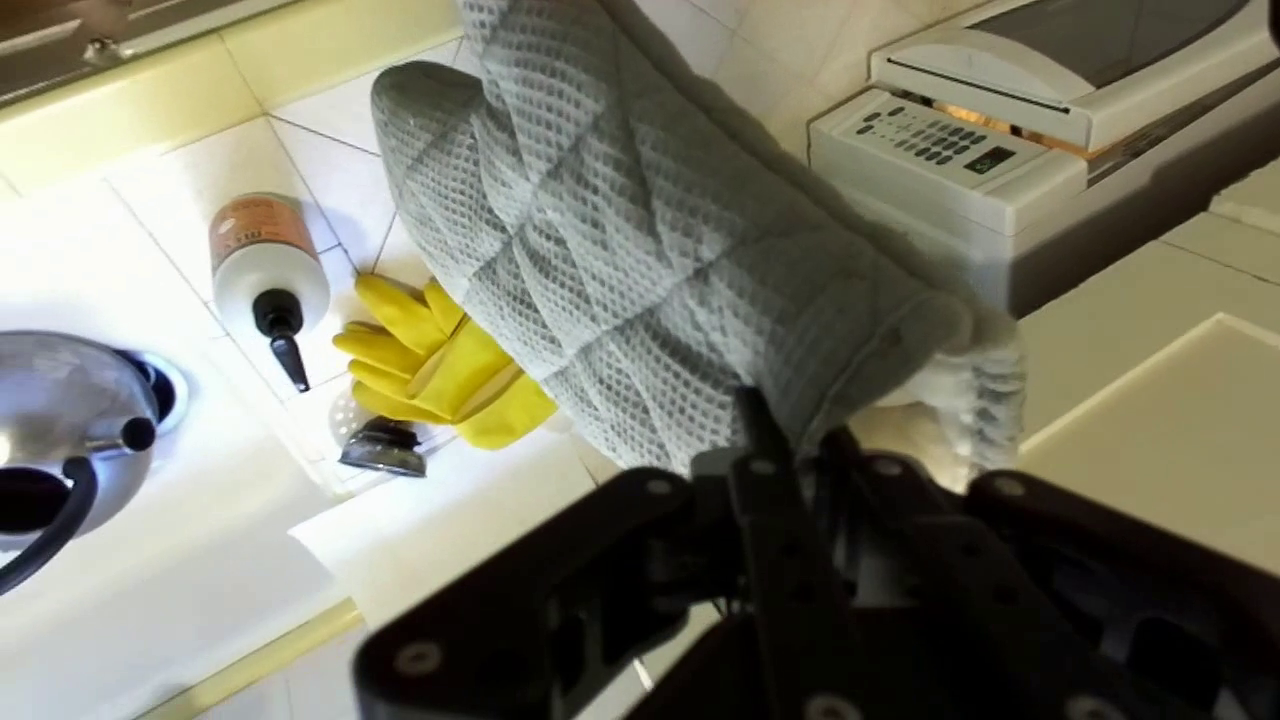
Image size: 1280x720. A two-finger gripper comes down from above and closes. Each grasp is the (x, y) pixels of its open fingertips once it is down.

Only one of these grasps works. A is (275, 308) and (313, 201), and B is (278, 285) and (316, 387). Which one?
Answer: B

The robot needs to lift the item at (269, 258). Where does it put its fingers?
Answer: [[230, 347], [333, 319]]

